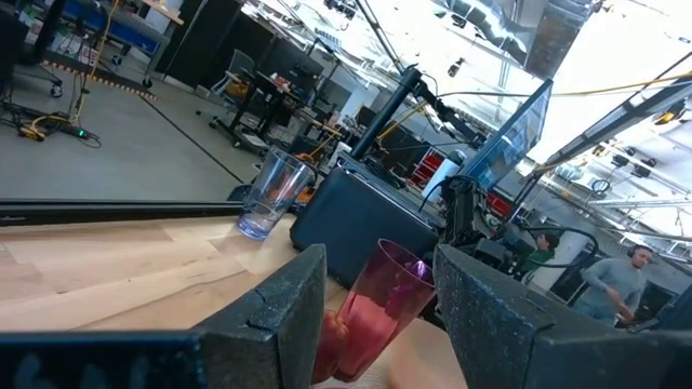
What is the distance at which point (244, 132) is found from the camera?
187.69 inches

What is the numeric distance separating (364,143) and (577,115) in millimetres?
3651

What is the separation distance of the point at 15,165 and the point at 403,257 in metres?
2.166

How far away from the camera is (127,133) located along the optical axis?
2854 mm

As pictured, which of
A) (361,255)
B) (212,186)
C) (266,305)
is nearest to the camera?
(266,305)

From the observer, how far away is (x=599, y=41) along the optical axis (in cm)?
320.2

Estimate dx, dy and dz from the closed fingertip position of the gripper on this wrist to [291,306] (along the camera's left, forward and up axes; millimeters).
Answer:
(21, -43, -2)

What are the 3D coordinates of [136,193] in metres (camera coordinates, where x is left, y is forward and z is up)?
(1.312, 2.149, 0.023)

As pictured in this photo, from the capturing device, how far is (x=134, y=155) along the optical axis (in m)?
2.611

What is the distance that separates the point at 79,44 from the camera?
2.954 metres

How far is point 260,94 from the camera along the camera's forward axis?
484.9cm

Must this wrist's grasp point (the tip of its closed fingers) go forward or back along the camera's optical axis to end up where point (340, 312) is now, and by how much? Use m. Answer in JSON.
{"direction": "forward", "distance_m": 0.311}

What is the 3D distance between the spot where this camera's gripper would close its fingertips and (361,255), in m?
0.519

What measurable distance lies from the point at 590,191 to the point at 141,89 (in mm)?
5925

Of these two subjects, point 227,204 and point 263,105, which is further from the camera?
point 263,105

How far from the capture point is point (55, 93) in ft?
8.730

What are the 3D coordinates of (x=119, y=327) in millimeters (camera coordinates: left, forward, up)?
(200, 303, -114)

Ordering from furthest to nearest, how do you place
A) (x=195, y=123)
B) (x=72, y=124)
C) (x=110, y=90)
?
1. (x=195, y=123)
2. (x=110, y=90)
3. (x=72, y=124)

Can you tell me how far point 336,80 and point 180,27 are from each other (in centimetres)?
220.2

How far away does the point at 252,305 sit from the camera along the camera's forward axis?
0.220 feet

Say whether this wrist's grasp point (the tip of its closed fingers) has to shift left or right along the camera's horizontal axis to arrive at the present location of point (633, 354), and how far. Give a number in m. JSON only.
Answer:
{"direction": "right", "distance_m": 0.022}

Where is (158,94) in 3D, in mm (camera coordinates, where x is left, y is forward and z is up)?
(2439, 4446, 1320)

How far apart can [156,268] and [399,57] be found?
4.910 metres

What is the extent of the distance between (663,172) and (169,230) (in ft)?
17.889

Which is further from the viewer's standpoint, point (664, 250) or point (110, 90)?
point (664, 250)

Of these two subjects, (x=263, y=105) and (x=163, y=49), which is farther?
(x=263, y=105)

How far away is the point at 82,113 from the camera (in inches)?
105.99
